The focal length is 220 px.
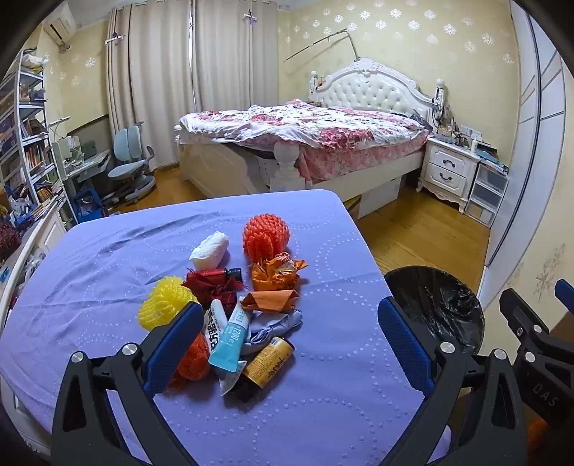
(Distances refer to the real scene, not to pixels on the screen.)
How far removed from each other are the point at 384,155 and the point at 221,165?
3.297 feet

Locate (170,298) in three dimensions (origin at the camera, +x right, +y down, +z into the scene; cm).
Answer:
(-11.3, 5.5, 18.5)

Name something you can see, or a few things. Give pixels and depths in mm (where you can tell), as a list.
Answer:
- red foam net (266,235)
- yellow can (267,360): 171 mm
- lilac-covered table (323,394): 160 mm
- yellow foam net (163,303)
- blue tube (231,339): 176 mm
- white wad (210,249): 274 mm

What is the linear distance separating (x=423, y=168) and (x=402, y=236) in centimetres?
90.9

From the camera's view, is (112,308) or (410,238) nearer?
(112,308)

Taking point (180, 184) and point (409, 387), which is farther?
point (180, 184)

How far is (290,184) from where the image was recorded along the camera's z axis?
31.50 inches

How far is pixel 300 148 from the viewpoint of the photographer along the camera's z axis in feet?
2.48

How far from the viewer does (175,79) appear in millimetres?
1919

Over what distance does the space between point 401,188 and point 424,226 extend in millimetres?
573

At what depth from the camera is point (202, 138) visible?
1.25 m

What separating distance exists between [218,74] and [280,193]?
292.7cm

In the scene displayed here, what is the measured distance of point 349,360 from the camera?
18.5 cm

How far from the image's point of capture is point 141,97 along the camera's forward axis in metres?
1.77

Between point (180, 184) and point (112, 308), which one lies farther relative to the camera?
point (180, 184)

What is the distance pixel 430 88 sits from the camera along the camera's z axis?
4.990 feet

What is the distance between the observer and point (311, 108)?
200.8 cm

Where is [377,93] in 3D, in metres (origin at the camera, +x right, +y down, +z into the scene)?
(1.025, -1.695, 1.958)
